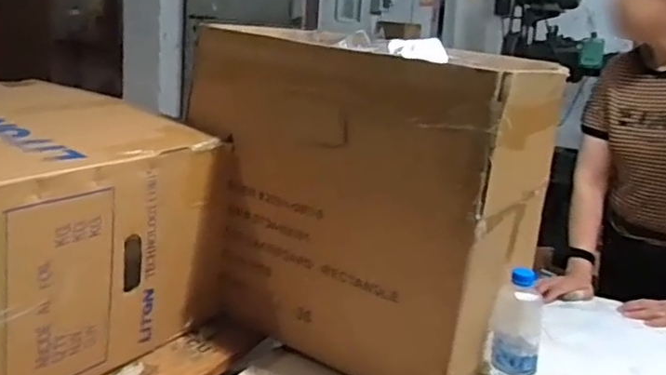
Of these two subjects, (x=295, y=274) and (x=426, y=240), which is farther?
(x=295, y=274)

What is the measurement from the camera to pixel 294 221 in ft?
3.120

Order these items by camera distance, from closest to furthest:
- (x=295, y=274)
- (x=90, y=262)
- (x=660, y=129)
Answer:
(x=90, y=262) < (x=295, y=274) < (x=660, y=129)

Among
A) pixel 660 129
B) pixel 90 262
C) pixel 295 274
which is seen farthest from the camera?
pixel 660 129

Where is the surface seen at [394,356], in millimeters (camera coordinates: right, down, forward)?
(83, 233, 910)

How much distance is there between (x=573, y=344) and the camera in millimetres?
1141

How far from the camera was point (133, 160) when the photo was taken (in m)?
0.815

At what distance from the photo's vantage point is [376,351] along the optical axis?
0.924 m

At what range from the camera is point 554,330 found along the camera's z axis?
1.177 m

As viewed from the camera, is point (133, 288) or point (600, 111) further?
point (600, 111)

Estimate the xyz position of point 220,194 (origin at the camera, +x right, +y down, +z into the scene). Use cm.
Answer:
(-18.1, 1.0, 99.3)

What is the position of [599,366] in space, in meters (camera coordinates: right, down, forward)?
(0.433, 0.288, 1.103)

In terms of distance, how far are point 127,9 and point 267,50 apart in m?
2.096

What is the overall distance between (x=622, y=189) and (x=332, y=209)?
75.1cm

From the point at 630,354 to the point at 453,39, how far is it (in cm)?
196.2

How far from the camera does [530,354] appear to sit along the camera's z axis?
97.8 centimetres

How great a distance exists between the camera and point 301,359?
0.987 meters

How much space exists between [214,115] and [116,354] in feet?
1.248

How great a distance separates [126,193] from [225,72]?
25.5 cm

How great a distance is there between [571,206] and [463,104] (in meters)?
0.756

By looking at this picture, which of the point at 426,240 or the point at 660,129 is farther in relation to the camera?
the point at 660,129

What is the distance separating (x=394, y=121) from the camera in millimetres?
806

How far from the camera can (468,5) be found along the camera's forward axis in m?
2.793
